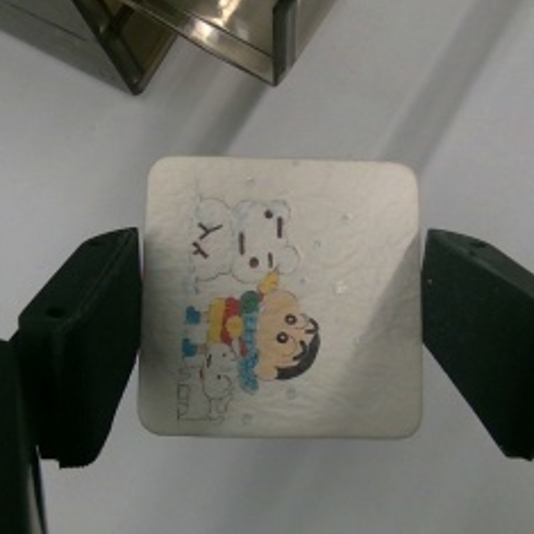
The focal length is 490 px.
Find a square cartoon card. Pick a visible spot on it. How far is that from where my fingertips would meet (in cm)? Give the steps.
Where the fingertips would meet: pixel (294, 289), depth ≈ 11.2 cm
Square cartoon card: pixel (280, 346), depth ≈ 9.9 cm
Forward = object depth - fingertip depth = 9.9 - 11.2 = -1.3 cm
Right of the fingertips ≈ -0.4 cm
Down from the fingertips ≈ 1.1 cm
Total distance = sqrt(forward^2 + right^2 + down^2) = sqrt((-1.3)^2 + (-0.4)^2 + 1.1^2) = 1.7 cm
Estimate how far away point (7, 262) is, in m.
0.196
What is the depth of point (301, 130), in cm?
19.2
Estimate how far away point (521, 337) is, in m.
0.074
